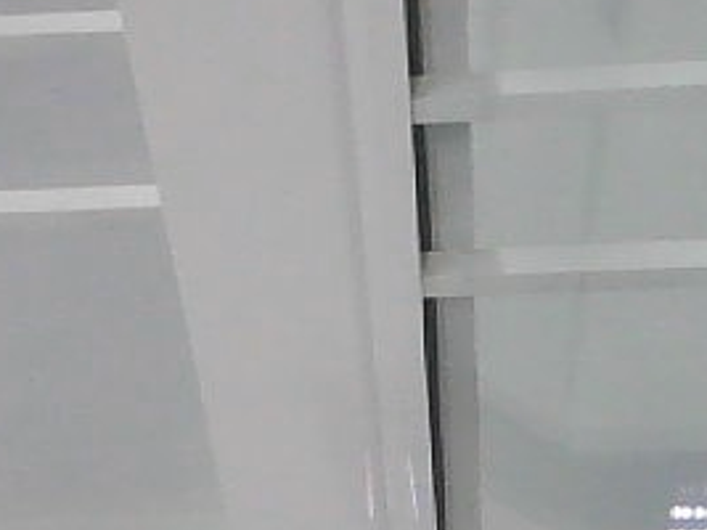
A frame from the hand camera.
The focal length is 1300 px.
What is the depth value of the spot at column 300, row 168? Roughly 14.9 inches.
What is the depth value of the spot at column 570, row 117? Roughly 16.6 inches.
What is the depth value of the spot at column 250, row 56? Roughly 14.1 inches.
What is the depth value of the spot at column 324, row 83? Roughly 14.3 inches.
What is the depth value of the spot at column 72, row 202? Roughly 17.5 inches.
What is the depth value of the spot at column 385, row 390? Roughly 16.8 inches.
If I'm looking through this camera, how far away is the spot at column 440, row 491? Estimated at 18.5 inches.
